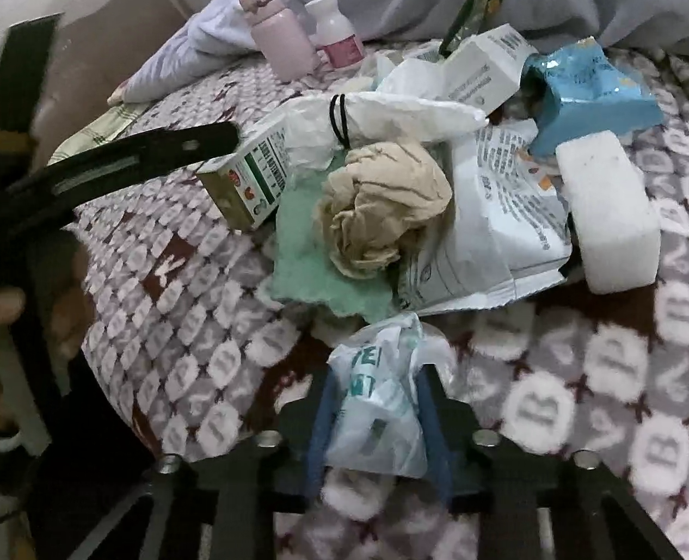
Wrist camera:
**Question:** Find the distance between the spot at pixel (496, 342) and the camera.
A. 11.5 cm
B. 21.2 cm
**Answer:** A

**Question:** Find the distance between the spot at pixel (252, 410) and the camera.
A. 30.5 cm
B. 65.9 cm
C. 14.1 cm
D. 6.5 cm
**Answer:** C

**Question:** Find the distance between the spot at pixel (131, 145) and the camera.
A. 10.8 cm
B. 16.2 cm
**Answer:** A

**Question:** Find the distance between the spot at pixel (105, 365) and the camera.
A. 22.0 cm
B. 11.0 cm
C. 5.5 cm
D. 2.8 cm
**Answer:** A

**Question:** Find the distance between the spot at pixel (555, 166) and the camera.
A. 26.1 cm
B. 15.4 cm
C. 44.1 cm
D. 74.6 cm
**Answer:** B

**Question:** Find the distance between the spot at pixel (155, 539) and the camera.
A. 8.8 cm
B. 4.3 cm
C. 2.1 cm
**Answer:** B

